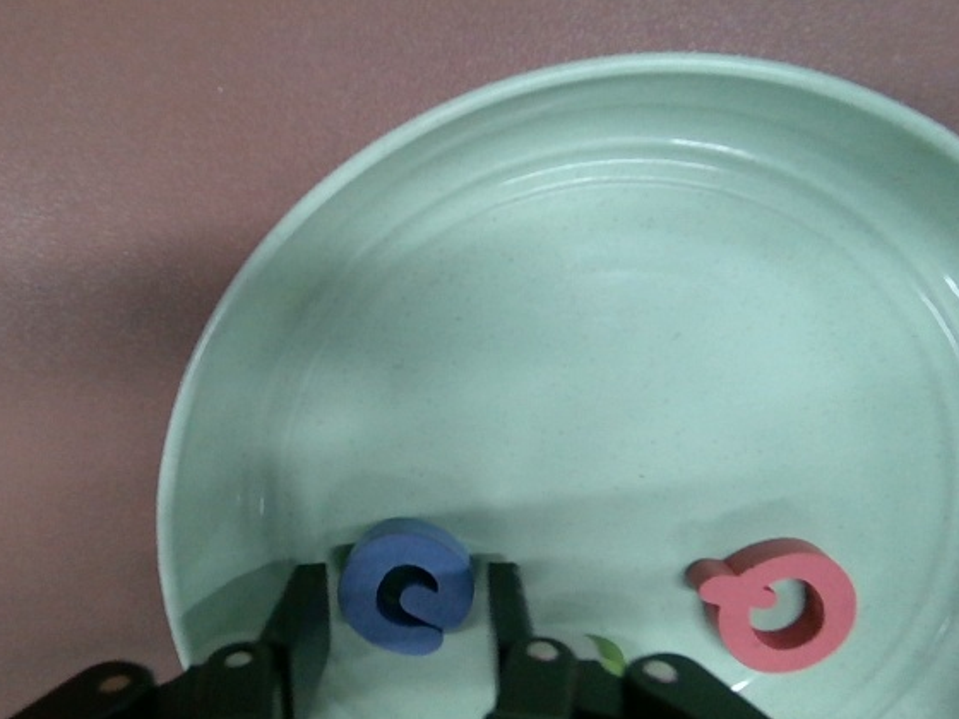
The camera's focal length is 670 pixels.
* **lateral correction for the mint plate at (x=617, y=149):** 2 inches to the right
* **EE-frame vertical error the mint plate at (x=617, y=149):** 4 inches up
